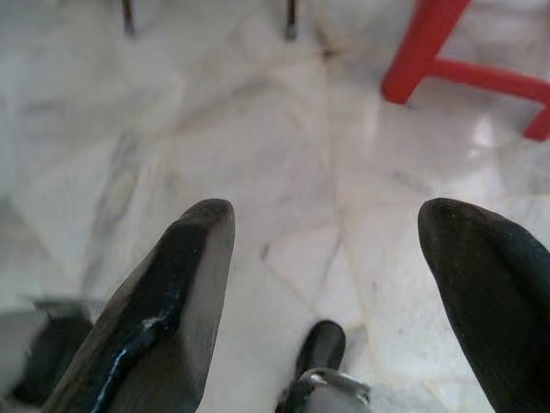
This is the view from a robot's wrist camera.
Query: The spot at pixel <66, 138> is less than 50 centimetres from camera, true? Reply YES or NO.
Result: NO
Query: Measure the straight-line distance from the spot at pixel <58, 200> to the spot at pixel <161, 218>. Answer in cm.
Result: 27.2 centimetres or so.
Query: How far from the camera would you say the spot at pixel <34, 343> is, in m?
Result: Roughly 0.300 metres from the viewpoint.
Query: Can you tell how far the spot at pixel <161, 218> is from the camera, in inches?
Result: That's 30.5 inches.
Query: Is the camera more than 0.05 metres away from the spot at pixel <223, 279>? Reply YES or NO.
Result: YES
